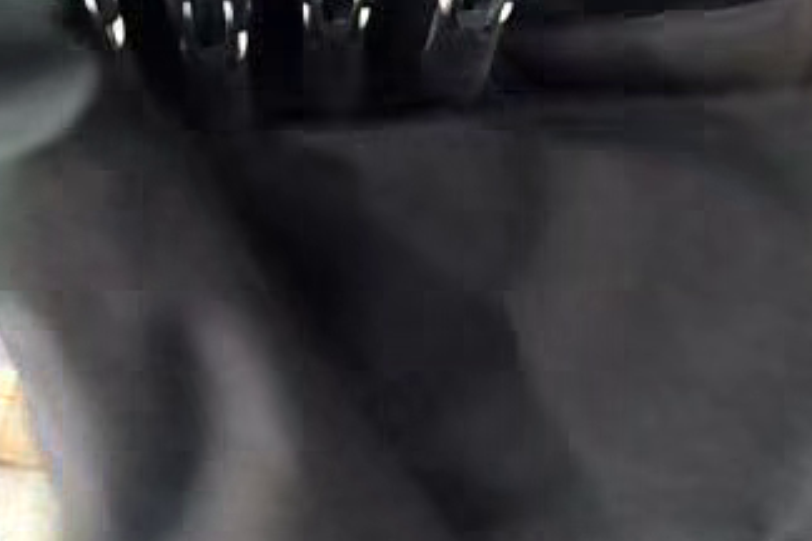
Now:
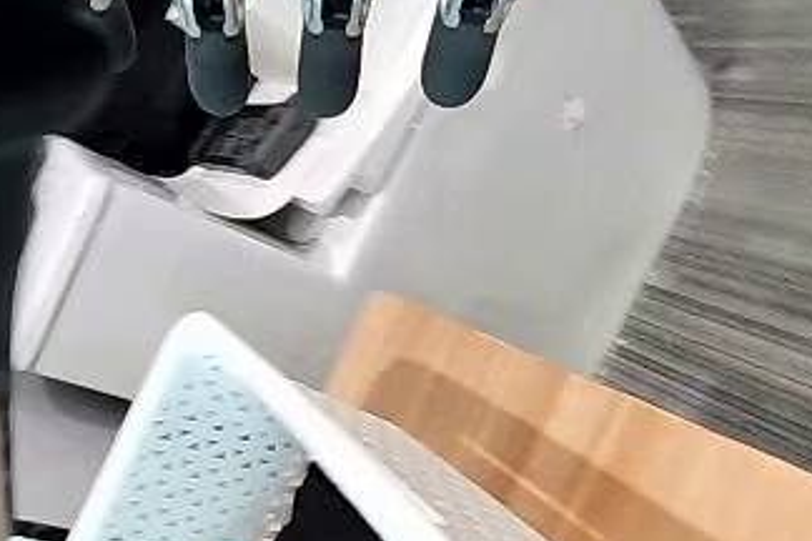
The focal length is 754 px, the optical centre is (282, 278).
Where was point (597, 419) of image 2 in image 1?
out of view
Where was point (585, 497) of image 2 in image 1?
out of view
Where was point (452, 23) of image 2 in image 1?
on the gripper
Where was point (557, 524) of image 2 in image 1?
out of view
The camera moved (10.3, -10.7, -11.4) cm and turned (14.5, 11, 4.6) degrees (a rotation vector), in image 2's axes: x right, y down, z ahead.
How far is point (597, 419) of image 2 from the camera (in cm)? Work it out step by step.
Same point in image 1: out of view, so can't triangulate
Depth by eye ≈ 32.9 cm
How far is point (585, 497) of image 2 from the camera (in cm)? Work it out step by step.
Same point in image 1: out of view, so can't triangulate
Depth by eye ≈ 32.2 cm
